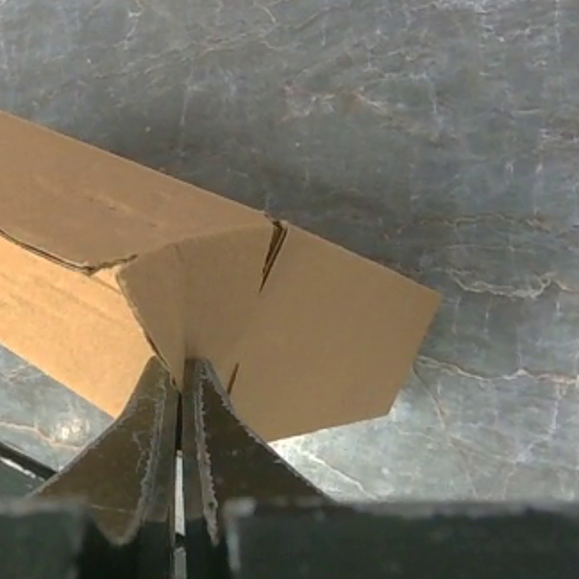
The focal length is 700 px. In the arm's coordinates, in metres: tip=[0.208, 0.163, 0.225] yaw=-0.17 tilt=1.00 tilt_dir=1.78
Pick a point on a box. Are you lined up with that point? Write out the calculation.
Box: pixel (93, 263)
Going straight down, the gripper lands at: (266, 355)
Error right in the picture ≈ -0.018 m
Error up in the picture ≈ 0.023 m
Picture right, in the arm's axes = (cos(yaw), sin(yaw)) = (cos(-0.17), sin(-0.17)) = (0.986, -0.169)
Picture up, in the arm's axes = (-sin(yaw), cos(yaw)) = (0.169, 0.986)
Move = error right × picture right + error up × picture up = -0.018 × (0.986, -0.169) + 0.023 × (0.169, 0.986) = (-0.014, 0.026) m
Target = tip + move = (0.208, 0.163) + (-0.014, 0.026) = (0.194, 0.189) m
Distance to move = √((-0.014)² + 0.026²) = 0.030 m
Lined up (within 0.02 m)? 0.030 ≥ 0.02, so no
